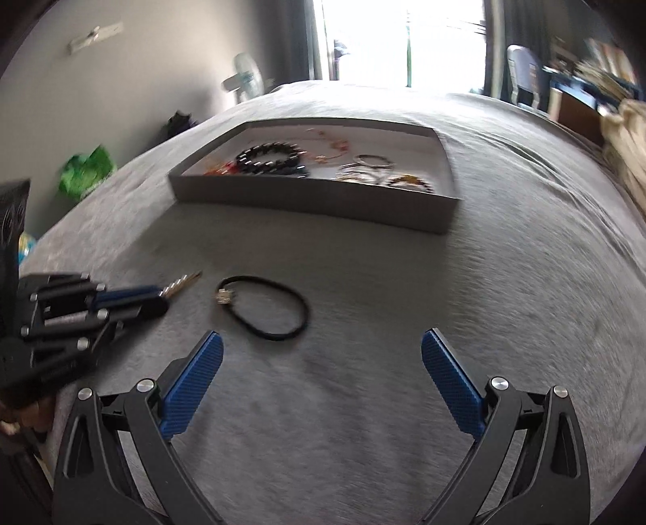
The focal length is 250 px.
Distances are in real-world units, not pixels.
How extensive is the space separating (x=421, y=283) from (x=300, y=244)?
9.0cm

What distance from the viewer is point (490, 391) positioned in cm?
6.0

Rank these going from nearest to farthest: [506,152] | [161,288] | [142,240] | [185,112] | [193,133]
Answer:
[161,288]
[142,240]
[506,152]
[193,133]
[185,112]

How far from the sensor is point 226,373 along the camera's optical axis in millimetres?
116

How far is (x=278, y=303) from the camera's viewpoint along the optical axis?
0.148 meters

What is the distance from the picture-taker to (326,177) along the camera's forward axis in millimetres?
253

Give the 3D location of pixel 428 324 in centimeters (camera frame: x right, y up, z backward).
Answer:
(6.2, -3.4, -13.0)

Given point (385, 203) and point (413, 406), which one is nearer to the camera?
point (413, 406)

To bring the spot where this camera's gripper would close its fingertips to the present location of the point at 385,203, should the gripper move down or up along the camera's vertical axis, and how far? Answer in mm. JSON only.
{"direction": "up", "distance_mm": 83}

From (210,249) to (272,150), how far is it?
19.3 cm

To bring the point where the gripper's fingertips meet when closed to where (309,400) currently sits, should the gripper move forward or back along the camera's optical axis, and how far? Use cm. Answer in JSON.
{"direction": "back", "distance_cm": 2.3}

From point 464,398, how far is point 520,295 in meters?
0.116

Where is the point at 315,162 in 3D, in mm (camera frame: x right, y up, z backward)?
(-6, 124, -283)

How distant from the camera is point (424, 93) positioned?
666 mm

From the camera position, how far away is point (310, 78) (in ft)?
6.366

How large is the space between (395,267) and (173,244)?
0.186 m

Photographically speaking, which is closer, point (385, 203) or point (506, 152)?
point (385, 203)

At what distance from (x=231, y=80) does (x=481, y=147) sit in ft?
5.856

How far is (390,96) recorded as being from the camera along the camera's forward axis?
2.004 feet

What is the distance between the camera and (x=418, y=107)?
51.5cm

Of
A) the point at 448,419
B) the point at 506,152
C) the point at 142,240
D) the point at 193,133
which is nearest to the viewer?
the point at 448,419

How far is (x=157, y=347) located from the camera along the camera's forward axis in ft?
0.405

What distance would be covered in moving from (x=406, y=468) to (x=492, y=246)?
0.170 m

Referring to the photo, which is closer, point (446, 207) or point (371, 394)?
point (371, 394)

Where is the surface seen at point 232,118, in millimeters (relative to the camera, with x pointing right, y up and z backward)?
(-221, 368, -521)

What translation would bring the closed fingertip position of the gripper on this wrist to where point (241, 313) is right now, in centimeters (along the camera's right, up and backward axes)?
(-4.8, 0.7, -1.4)

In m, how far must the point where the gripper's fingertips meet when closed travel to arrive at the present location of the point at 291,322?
0.020
